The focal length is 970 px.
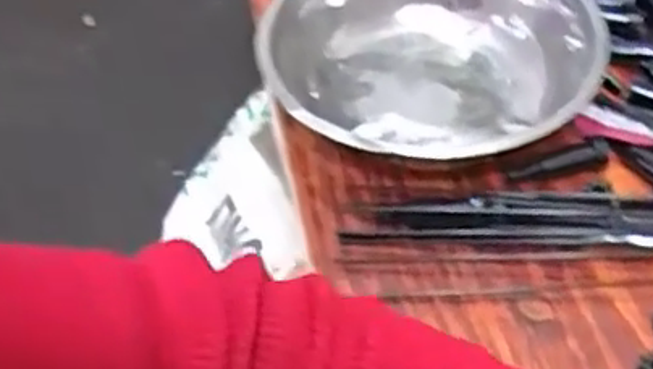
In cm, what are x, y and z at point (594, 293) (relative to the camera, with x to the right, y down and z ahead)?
(15.8, 6.5, 55.7)

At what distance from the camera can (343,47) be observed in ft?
2.325

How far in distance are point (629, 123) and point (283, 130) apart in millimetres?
232

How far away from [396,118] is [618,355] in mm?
223

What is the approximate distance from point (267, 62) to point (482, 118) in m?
0.149

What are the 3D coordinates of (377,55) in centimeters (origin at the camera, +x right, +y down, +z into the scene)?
(3.8, -9.4, 70.9)

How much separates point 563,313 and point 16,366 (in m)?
0.313

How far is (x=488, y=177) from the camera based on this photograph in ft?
2.032

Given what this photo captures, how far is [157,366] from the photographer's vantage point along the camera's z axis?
0.348 metres

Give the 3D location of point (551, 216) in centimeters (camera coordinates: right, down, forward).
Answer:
(13.5, 1.9, 56.5)

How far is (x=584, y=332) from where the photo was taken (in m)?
0.538

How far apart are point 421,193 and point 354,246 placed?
0.176 feet

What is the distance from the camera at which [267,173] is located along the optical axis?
1.105m

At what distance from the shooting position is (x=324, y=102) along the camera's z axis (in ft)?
2.213

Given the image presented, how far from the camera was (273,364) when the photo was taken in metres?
0.350

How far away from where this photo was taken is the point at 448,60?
71.1 centimetres

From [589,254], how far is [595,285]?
0.019 metres

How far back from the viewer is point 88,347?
1.108 feet
